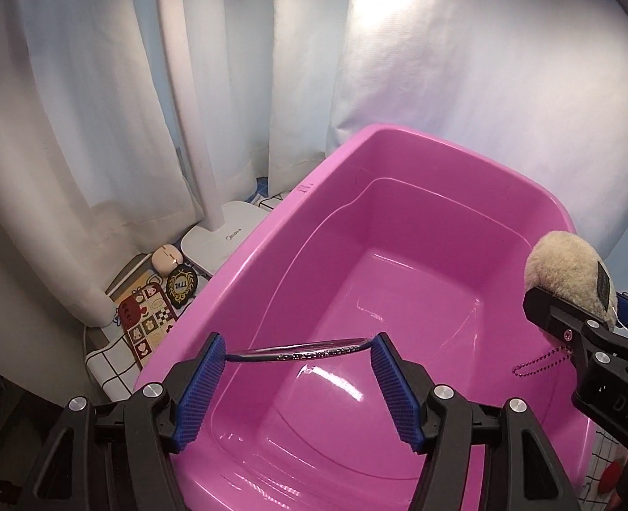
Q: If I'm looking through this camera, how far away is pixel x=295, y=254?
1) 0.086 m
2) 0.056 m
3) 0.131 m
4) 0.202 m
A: 4)
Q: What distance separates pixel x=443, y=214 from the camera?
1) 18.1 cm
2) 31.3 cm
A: 2)
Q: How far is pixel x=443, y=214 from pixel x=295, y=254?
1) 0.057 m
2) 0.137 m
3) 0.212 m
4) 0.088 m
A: 3)
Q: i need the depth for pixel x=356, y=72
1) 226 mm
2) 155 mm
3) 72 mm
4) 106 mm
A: 1)
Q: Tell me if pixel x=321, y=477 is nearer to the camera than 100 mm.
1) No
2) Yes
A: 1)
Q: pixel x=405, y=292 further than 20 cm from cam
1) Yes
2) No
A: 1)
